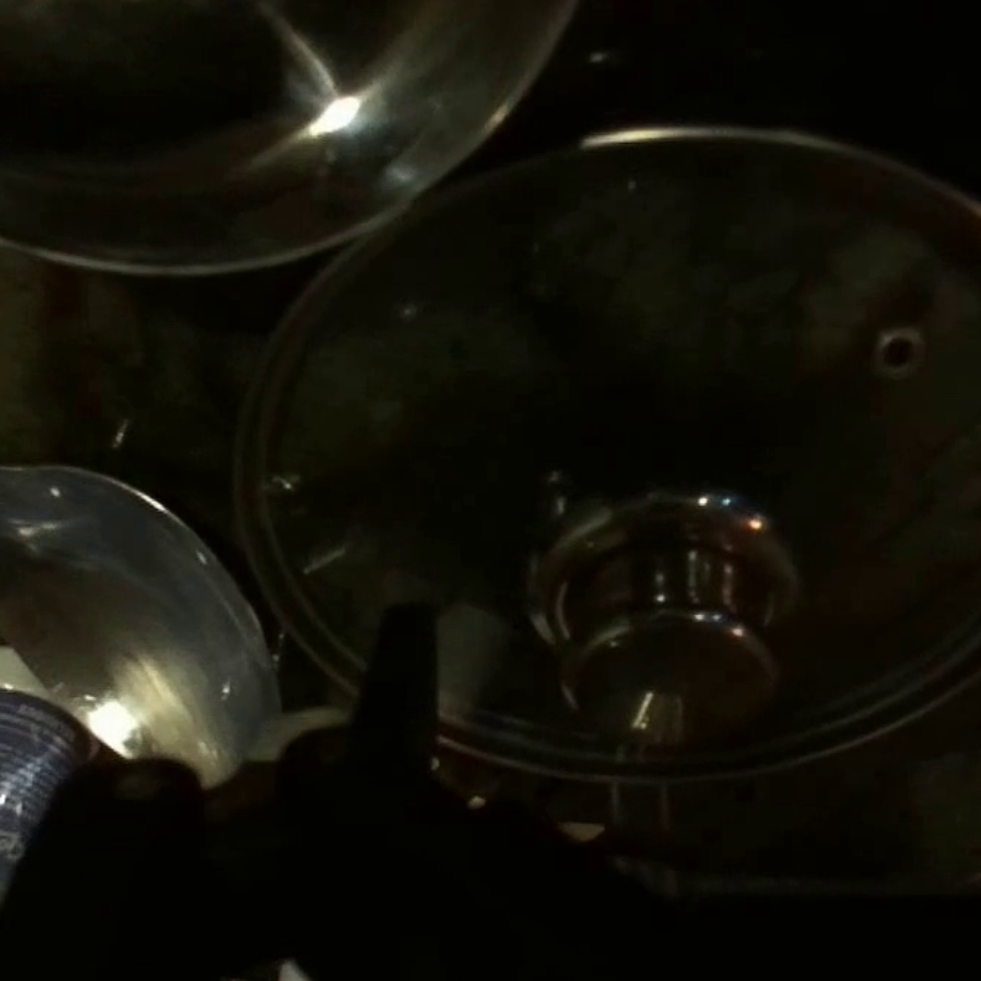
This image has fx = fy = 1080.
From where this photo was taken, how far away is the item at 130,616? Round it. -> approximately 26cm
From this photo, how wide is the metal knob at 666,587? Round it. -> approximately 5cm
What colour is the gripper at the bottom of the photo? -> The gripper looks black.
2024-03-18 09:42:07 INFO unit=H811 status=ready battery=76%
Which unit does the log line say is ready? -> The log line says that unit H811 is ready.
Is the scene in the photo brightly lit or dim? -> The scene is dim, with only a few bright reflections.
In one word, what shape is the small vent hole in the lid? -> Round
